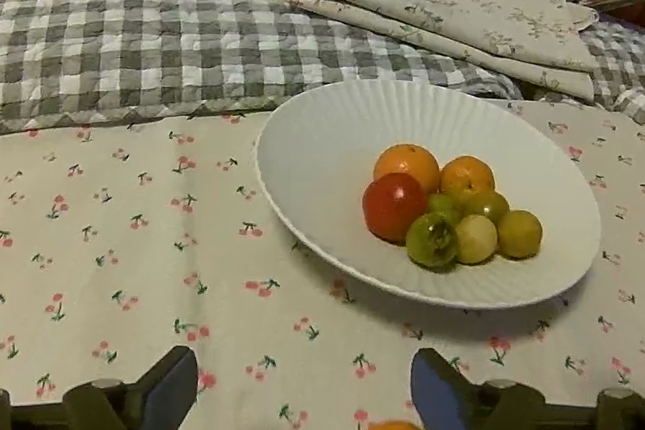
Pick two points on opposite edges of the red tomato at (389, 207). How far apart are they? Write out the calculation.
Physical size: about 3.8 cm
Opposite edges: (372, 233), (411, 176)
Apparent size = sqrt((411 - 372)^2 + (233 - 176)^2) = 69 px
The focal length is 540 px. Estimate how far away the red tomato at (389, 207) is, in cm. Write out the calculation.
Depth = focal length * physical size / apparent size = 540 * 3.8 / 69 = 29.7 cm
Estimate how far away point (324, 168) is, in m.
0.338
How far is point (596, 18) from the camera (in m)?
0.526
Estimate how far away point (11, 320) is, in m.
0.252
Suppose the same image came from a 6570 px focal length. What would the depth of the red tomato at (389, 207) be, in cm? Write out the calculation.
Depth = focal length * physical size / apparent size = 6570 * 3.8 / 69 = 361.8 cm
